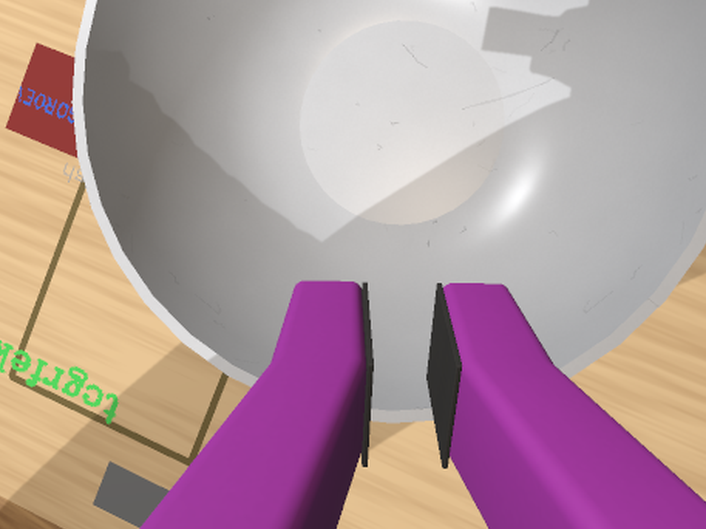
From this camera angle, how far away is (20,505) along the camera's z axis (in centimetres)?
25.2

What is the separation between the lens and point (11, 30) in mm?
246

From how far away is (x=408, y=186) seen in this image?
225 mm

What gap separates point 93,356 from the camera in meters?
0.246

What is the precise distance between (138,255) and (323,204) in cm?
6.8

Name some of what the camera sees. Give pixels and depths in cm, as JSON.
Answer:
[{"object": "bowl", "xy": [410, 99], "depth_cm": 22.4}]

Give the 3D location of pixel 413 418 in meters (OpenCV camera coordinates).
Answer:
(0.014, 0.037, 0.171)

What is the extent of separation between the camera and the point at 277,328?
20.0cm

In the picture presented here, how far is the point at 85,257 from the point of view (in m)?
0.245

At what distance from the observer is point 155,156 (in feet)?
0.666

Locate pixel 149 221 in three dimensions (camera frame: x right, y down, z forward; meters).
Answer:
(-0.057, -0.012, 0.194)

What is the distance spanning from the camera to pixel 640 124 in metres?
0.191
